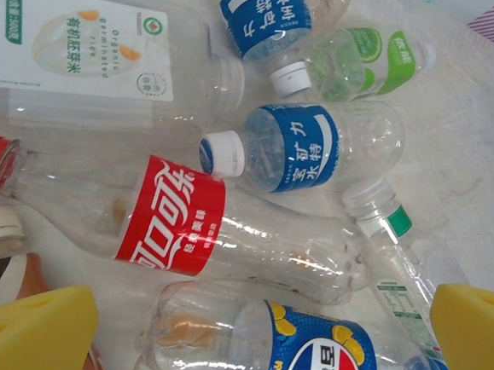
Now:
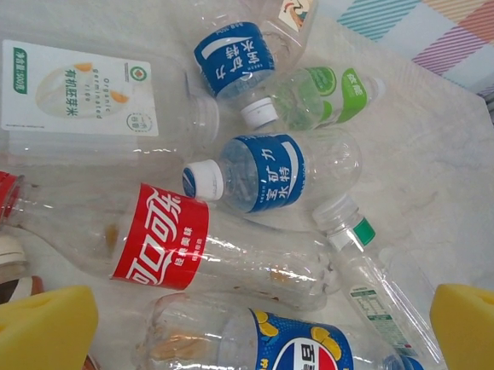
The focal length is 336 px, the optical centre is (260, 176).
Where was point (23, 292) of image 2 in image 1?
[16, 272]
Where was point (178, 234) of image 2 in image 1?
[189, 217]
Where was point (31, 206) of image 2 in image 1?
[27, 175]
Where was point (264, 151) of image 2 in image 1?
[293, 124]
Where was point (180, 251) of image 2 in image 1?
[191, 236]
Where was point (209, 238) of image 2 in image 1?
[225, 219]
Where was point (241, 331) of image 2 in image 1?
[254, 327]
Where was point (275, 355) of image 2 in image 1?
[291, 356]
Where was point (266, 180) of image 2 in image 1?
[294, 158]
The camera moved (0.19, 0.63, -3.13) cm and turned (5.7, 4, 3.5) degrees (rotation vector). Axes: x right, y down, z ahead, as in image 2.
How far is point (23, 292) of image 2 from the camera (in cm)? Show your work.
Same point in image 1: (16, 272)
Lens distortion: small
Corrected for the turn = (16, 272) rotated by (-5.7, -4, -3.5) degrees = (-24, 333)
Shift in x = -24 − 23 = -47 px
Pixels from centre = -24 − 260 = -284 px
Depth = (focal length × move right − pixels from centre × move ahead) / shift = (336 × 0.19 − (-284) × (-3.13)) / (-47) = (63.84 − 888.92) / (-47) = -825.08 / (-47) = 17.6 cm
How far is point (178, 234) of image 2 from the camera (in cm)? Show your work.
Same point in image 1: (189, 217)
Lens distortion: small
Corrected for the turn = (189, 217) rotated by (-5.7, -4, -3.5) degrees = (166, 258)
Shift in y = 258 − 234 = 24 px
Pixels from centre = 258 − 176 = 82 px
Depth = (focal length × move down − pixels from centre × move ahead) / shift = (336 × 0.63 − 82 × (-3.13)) / 24 = (211.68 − (-256.66)) / 24 = 468.34 / 24 = 19.5 cm
